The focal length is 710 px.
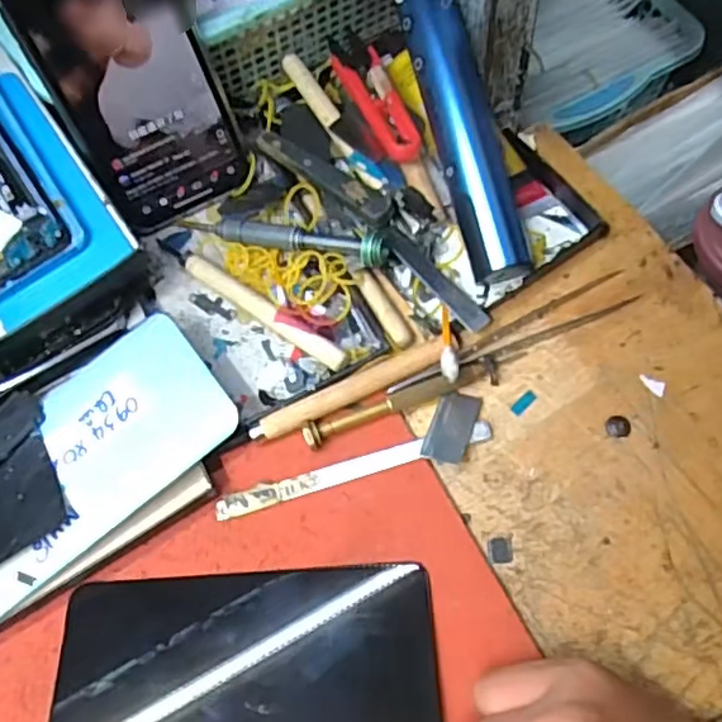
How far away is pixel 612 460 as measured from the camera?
32.4cm

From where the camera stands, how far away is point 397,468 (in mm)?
328

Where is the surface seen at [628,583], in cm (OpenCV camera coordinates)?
(11.3, 9.4, 30.2)

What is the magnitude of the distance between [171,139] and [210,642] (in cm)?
47.8

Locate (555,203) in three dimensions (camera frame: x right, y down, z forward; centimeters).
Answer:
(10.2, -8.3, 37.4)

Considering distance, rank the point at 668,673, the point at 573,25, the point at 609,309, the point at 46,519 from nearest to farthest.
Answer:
the point at 668,673 → the point at 46,519 → the point at 609,309 → the point at 573,25

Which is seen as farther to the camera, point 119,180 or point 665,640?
point 119,180

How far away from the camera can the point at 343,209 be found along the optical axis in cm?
36.8

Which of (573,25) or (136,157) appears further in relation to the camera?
(573,25)

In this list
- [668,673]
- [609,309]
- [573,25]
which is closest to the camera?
[668,673]

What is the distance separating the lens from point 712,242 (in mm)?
396

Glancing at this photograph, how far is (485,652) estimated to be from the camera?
29.0 centimetres

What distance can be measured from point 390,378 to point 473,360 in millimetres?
41

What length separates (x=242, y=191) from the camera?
394 mm

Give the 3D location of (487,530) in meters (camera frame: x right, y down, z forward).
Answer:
(0.056, 0.075, 0.317)

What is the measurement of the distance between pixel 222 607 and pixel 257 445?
38.6 cm

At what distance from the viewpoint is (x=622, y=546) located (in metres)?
0.309

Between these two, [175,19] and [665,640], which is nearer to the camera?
[665,640]

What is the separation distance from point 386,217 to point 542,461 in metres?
0.141

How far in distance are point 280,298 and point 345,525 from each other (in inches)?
4.68

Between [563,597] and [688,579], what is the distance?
0.173 feet

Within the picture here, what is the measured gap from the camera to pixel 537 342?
1.143 feet

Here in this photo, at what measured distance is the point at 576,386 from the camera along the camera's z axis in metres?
0.339
